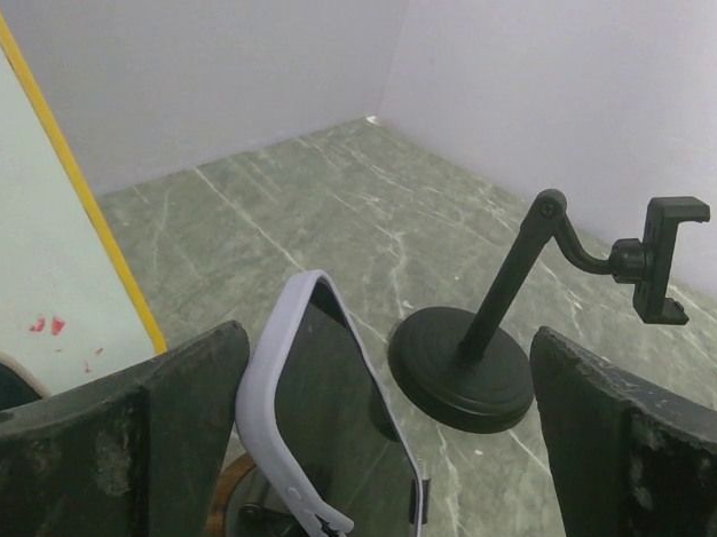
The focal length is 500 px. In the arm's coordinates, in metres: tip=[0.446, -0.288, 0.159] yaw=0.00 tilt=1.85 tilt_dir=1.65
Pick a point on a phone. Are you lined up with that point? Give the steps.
Phone: pixel (330, 431)
Where the gripper would land if lowered straight down: (349, 441)
Error right in the picture ≈ -0.009 m
Error up in the picture ≈ -0.004 m
Picture right, in the arm's axes = (cos(yaw), sin(yaw)) = (cos(0.00), sin(0.00)) = (1.000, 0.000)
Picture up, in the arm's axes = (-sin(yaw), cos(yaw)) = (0.000, 1.000)
Move = error right · picture right + error up · picture up = -0.009 · (1.000, 0.000) + (-0.004) · (0.000, 1.000) = (-0.009, -0.004) m
Goal = tip + move = (0.446, -0.288) + (-0.009, -0.004) = (0.437, -0.292) m
Length of the move = √((-0.009)² + (-0.004)²) = 0.010 m
Lined up (within 0.02 m)? 0.010 < 0.02, so yes
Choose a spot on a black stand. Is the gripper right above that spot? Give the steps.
Black stand: pixel (462, 369)
Where the gripper would land if lowered straight down: (349, 441)
Error right in the picture ≈ 0.084 m
Error up in the picture ≈ 0.140 m
Picture right, in the arm's axes = (cos(yaw), sin(yaw)) = (cos(0.00), sin(0.00)) = (1.000, 0.000)
Picture up, in the arm's axes = (-sin(yaw), cos(yaw)) = (0.000, 1.000)
Move = error right · picture right + error up · picture up = 0.084 · (1.000, 0.000) + 0.140 · (0.000, 1.000) = (0.084, 0.140) m
Goal = tip + move = (0.446, -0.288) + (0.084, 0.140) = (0.530, -0.148) m
Length of the move = √(0.084² + 0.140²) = 0.163 m
Lined up (within 0.02 m)? 0.163 ≥ 0.02, so no
